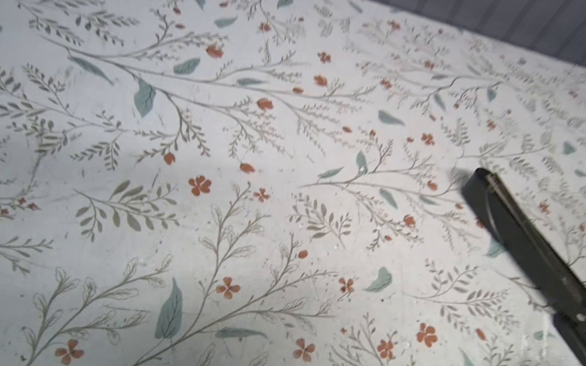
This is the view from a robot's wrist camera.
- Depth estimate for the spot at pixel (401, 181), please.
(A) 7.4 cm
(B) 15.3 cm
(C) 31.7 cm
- C
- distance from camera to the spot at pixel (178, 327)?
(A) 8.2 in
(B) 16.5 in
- A
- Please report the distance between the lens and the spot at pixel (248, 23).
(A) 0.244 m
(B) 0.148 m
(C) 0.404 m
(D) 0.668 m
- C
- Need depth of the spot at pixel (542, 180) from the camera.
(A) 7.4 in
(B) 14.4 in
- B
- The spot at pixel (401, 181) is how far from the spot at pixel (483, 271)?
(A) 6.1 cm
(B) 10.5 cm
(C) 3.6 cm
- B
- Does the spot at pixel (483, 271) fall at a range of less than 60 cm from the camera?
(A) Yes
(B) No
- A
